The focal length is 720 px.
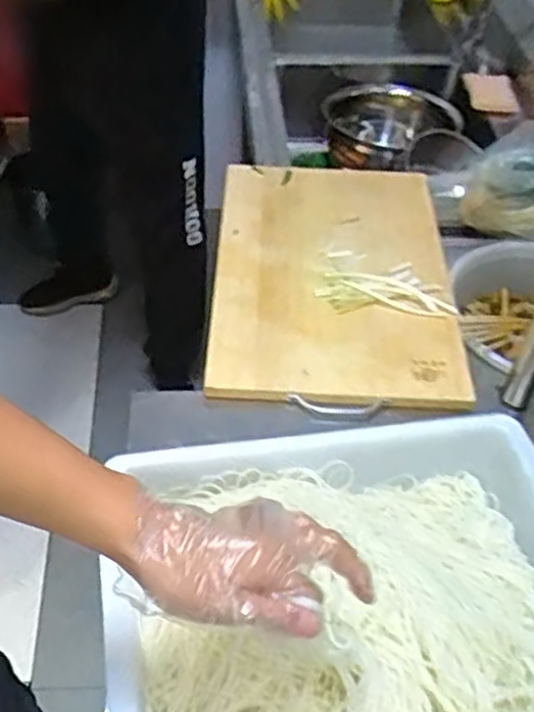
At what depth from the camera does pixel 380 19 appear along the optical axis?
207.0cm

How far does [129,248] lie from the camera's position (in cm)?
211.1

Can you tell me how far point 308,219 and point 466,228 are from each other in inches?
10.88

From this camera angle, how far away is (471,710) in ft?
1.999

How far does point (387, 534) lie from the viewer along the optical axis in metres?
0.702

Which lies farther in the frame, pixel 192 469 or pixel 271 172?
pixel 271 172

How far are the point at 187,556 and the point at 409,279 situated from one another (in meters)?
0.746

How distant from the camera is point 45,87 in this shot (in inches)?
71.66

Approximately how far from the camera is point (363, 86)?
180.8cm

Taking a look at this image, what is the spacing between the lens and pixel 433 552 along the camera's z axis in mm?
703

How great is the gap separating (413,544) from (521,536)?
118mm

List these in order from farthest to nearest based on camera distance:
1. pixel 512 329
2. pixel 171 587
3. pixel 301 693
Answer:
pixel 512 329 > pixel 301 693 > pixel 171 587

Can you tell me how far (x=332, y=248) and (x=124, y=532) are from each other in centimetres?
83.9

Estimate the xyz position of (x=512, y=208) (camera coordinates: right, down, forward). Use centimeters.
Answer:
(40.9, -24.0, 128.4)

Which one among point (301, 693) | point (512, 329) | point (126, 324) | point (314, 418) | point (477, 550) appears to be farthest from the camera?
point (126, 324)

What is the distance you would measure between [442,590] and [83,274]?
5.993ft

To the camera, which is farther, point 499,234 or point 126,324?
point 126,324

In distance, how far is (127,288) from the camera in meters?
2.204

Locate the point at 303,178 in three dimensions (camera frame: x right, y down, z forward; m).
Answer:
(0.062, -0.305, 1.321)

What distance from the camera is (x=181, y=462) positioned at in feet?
2.427

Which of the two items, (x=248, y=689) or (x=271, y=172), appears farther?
(x=271, y=172)

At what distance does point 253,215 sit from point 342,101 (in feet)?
2.449

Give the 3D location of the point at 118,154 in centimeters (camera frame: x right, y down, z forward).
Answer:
(-36.7, -48.6, 183.4)
